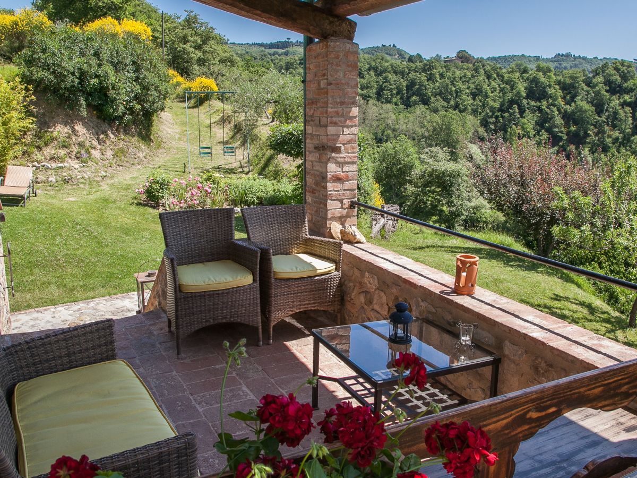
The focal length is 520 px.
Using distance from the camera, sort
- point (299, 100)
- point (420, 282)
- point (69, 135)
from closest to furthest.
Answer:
point (420, 282) → point (69, 135) → point (299, 100)

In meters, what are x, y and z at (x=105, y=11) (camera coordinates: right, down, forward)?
(-8.54, -9.11, 20.83)

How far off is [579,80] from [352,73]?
75.3ft

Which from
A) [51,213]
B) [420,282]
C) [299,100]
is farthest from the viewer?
[299,100]

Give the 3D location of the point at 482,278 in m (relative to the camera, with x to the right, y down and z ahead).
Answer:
(2.26, 0.54, 7.15)

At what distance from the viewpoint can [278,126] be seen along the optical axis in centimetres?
1199

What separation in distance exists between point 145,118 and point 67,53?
2.43 meters

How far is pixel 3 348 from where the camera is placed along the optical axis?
7.00ft

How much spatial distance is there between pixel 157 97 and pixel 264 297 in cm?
1172

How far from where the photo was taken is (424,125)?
88.2 feet

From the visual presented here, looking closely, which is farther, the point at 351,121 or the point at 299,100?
the point at 299,100

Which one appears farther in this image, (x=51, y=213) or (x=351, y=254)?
(x=51, y=213)

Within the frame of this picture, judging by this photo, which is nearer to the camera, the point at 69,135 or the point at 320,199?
the point at 320,199

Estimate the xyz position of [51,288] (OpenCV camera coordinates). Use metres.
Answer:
(-3.98, 0.73, 7.73)

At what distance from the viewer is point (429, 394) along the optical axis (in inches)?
103

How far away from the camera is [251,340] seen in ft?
12.4

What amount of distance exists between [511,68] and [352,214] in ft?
88.0

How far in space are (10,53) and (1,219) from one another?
12.5 m

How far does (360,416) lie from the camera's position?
84 centimetres

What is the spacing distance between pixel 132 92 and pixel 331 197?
10.9 m

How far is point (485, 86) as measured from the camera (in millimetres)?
27531

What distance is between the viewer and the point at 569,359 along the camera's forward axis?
2.30 m

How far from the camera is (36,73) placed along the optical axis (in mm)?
12016
